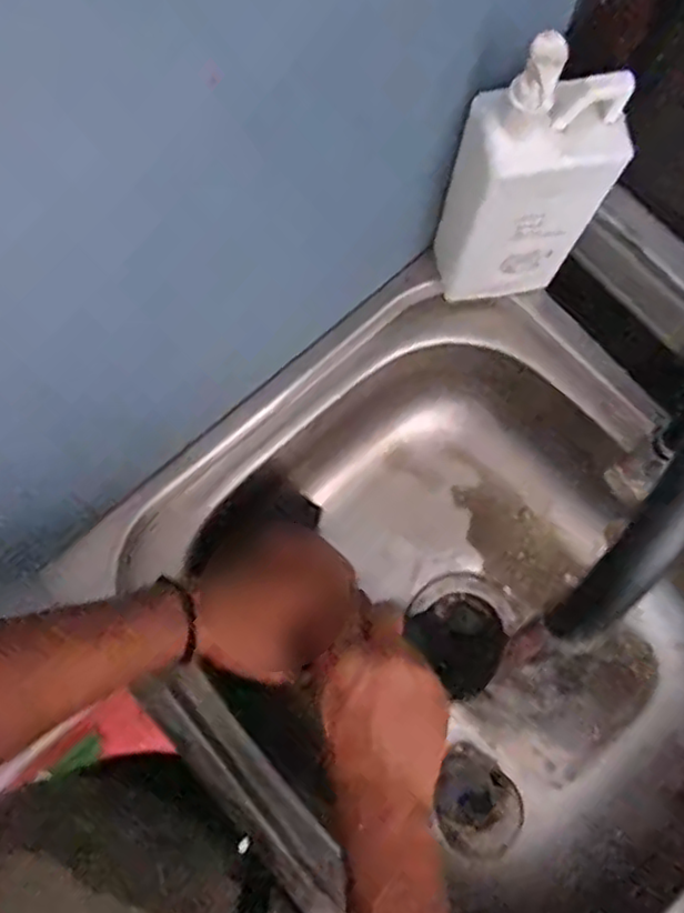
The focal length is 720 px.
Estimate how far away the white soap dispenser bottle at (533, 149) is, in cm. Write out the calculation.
Edge pixels: (608, 72), (455, 302)
True span ≈ 19.3 cm
Span in the image = √((608 − 455)² + (302 − 72)²) = 276 px
Depth = focal length × true span ÷ span in the image = 720 × 19.3 ÷ 276 = 50.3 cm
